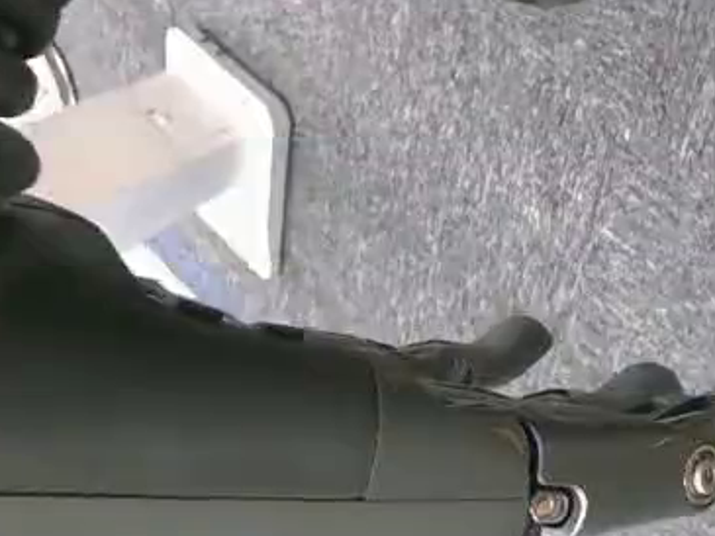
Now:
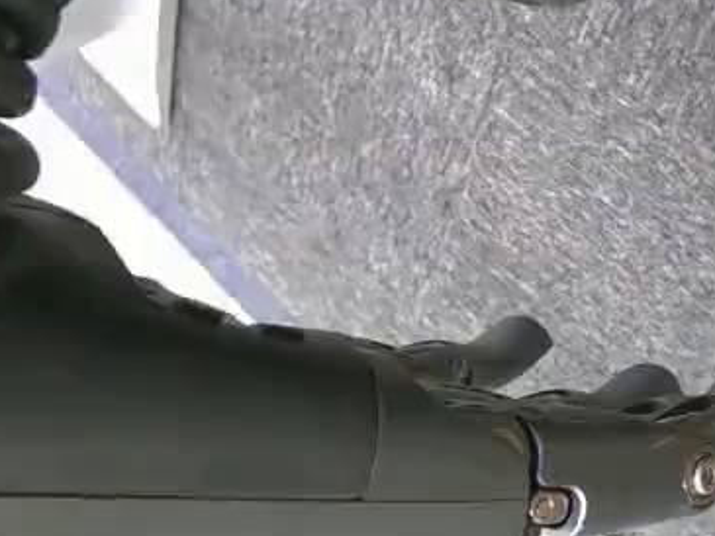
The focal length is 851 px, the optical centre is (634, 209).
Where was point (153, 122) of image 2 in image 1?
[264, 274]
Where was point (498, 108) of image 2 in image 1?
[602, 229]
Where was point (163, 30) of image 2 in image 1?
[274, 186]
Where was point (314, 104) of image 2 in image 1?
[418, 242]
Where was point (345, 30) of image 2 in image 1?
[447, 166]
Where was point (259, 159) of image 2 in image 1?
[366, 302]
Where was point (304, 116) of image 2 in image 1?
[409, 254]
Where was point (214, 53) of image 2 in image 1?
[322, 202]
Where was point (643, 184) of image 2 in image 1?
out of view
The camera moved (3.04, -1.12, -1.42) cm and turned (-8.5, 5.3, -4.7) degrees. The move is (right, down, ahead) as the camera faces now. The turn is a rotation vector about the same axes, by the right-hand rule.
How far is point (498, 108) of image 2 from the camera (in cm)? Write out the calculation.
Same point in image 1: (602, 229)
Lens distortion: small
Without the rotation = (602, 229) rotated by (8.5, -5.3, 4.7) degrees = (526, 96)
Shift in x = 526 - 498 = 28 px
Pixels from centre = 526 - 634 = -108 px
Depth = (focal length · move right - pixels from centre · move ahead) / shift = (851 · 3.04 - (-108) · (-1.42)) / 28 = (2587.04 - 153.36) / 28 = 2433.68 / 28 = 86.9 cm
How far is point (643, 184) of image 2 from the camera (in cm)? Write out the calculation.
Same point in image 1: out of view, so can't triangulate
Depth ≈ 80.7 cm
